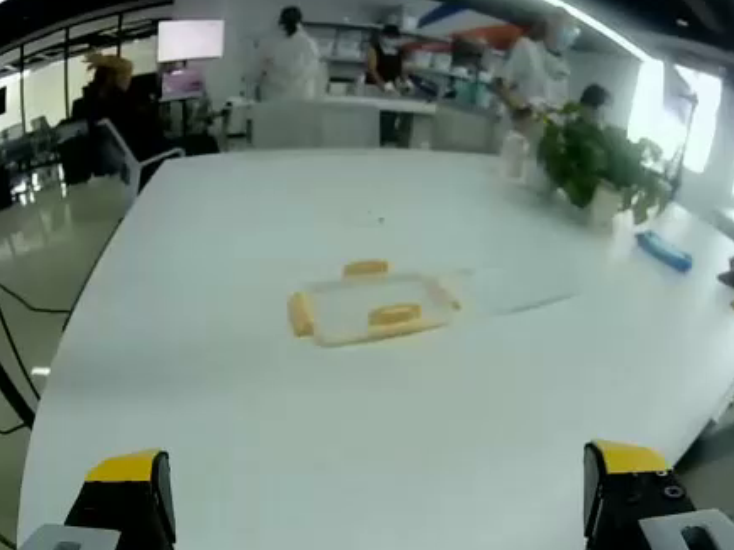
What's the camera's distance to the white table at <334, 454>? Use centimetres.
26.4 centimetres
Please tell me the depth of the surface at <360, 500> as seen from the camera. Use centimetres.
23.0 centimetres
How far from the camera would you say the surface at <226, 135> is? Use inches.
139.3 inches
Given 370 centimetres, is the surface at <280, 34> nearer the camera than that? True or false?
true
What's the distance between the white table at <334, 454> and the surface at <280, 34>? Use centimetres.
250.0 centimetres
